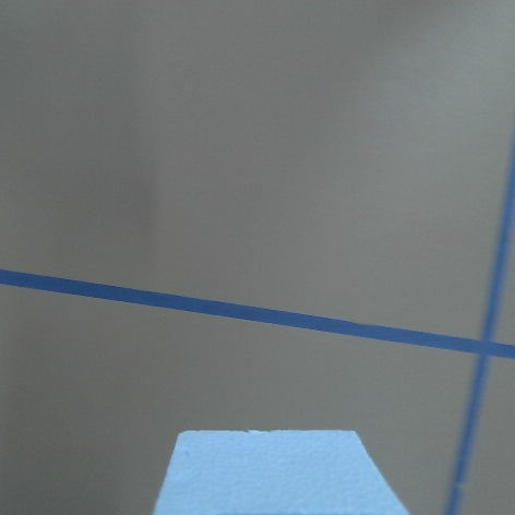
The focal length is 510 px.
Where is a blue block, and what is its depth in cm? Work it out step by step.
Position in the image: (229, 477)
Edge pixels: (166, 477), (382, 477)
Size in pixels = 382 − 166 = 216 px
Real size ≈ 5.2 cm
Depth = focal length × real size / size in pixels = 510 × 5.2 / 216 = 12.3 cm
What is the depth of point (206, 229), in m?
0.358
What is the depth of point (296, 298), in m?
0.363
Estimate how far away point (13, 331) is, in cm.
35.2
